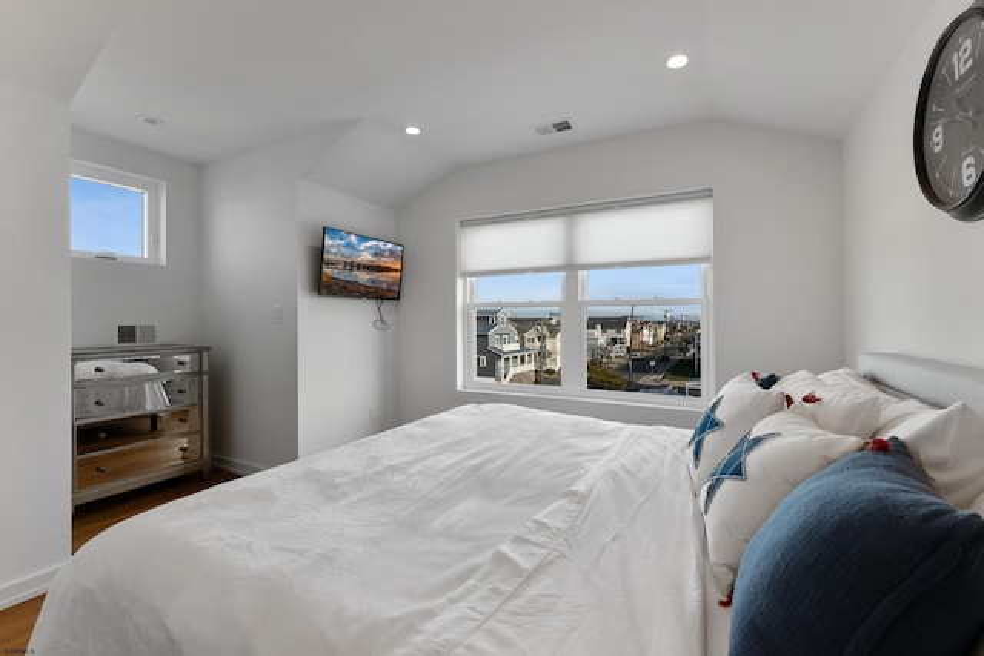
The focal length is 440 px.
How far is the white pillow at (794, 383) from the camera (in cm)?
151.4
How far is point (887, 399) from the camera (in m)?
1.08
